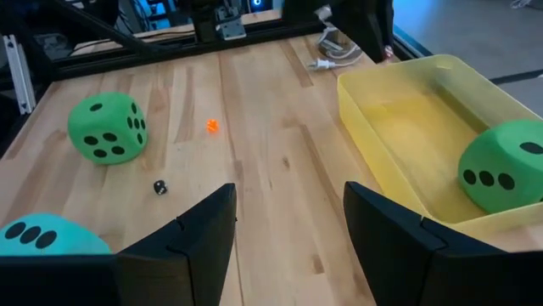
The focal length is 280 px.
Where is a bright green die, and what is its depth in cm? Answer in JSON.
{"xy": [106, 121], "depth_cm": 36.3}
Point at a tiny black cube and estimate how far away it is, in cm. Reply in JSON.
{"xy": [161, 188], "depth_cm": 36.3}
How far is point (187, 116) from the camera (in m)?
0.477
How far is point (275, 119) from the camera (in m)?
0.450
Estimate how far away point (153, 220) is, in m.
0.341
